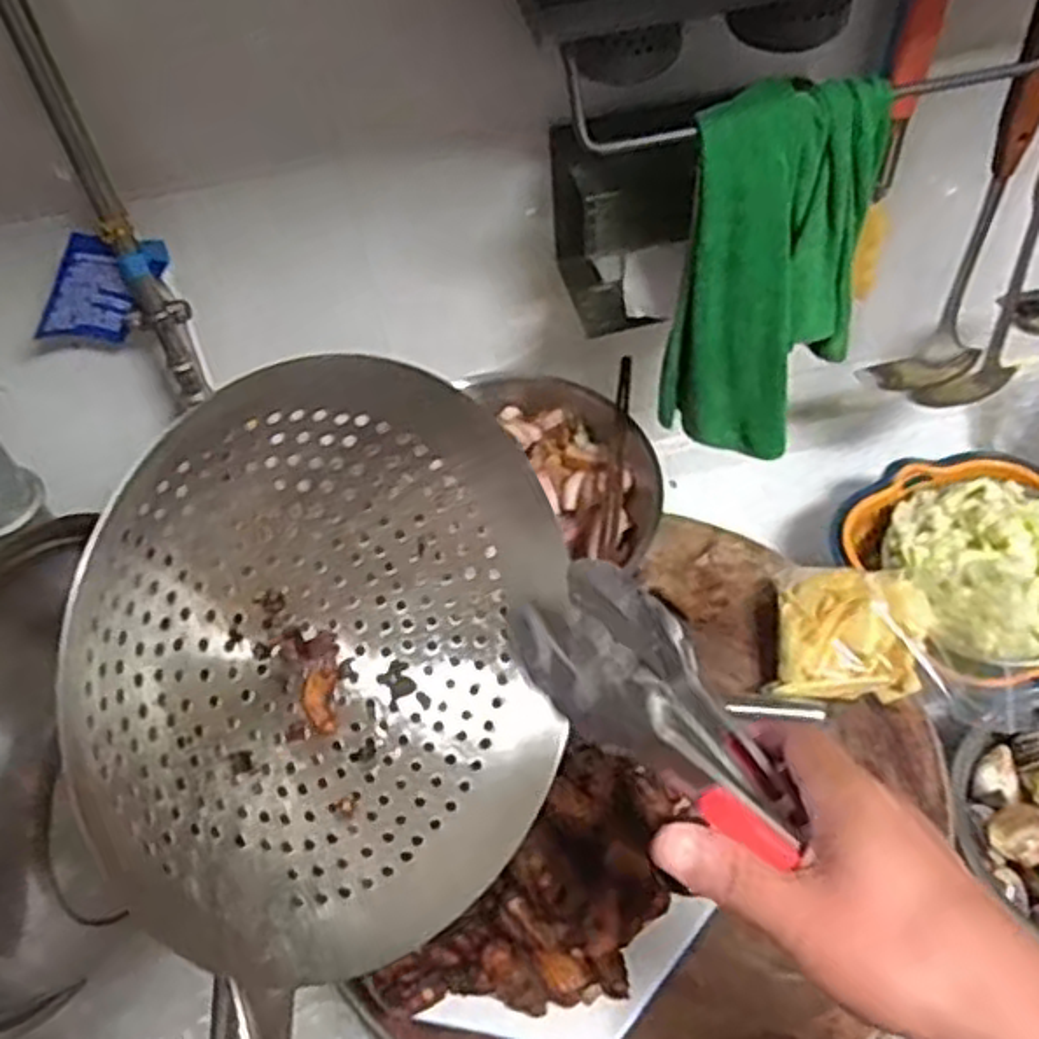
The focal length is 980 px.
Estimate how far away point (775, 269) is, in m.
0.59
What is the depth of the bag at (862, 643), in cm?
73.9
